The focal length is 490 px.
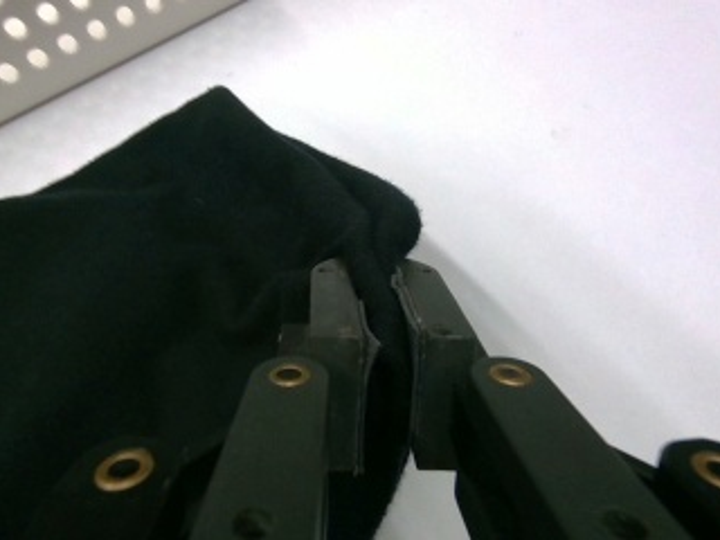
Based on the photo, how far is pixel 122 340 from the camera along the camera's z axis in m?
0.16

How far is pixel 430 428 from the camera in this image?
0.08 m

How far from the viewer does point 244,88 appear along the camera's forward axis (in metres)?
0.23

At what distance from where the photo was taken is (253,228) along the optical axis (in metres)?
0.17

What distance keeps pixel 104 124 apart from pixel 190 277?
0.11 meters

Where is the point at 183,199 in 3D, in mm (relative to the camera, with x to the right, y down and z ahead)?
(-68, -27, 183)

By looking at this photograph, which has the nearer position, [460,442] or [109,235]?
[460,442]

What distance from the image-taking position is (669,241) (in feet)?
0.58

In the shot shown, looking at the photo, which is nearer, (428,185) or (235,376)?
(235,376)

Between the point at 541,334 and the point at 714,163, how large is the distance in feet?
0.33

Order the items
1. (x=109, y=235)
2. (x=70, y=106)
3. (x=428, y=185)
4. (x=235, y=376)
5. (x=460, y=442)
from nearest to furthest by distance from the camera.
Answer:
(x=460, y=442) → (x=235, y=376) → (x=109, y=235) → (x=428, y=185) → (x=70, y=106)

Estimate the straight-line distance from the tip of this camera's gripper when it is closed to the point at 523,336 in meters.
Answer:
0.07

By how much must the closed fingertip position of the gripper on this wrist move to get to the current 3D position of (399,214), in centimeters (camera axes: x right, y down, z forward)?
(1.1, -2.3, 4.0)

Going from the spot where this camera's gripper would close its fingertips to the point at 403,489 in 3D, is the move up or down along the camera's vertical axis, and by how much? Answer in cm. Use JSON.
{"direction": "down", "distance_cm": 5.8}

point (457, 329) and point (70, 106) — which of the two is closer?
point (457, 329)

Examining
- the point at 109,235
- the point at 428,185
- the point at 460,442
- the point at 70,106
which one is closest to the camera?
the point at 460,442

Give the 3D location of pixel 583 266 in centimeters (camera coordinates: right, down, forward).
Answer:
(7.8, -0.1, 17.6)

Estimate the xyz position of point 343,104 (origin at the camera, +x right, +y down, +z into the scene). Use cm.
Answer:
(-0.8, -7.4, 22.0)

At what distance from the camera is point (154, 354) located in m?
0.16

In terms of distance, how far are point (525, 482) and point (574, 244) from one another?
0.14 metres

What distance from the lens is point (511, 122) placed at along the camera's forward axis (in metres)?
0.21

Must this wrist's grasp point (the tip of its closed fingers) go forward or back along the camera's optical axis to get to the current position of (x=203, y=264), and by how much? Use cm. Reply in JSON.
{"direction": "forward", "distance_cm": 5.7}

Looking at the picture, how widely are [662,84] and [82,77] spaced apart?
0.875ft

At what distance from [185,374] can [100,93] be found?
0.535 ft

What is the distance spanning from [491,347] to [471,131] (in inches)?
3.71

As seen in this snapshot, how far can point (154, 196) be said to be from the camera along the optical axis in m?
0.18

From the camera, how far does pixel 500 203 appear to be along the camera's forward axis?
0.623 feet
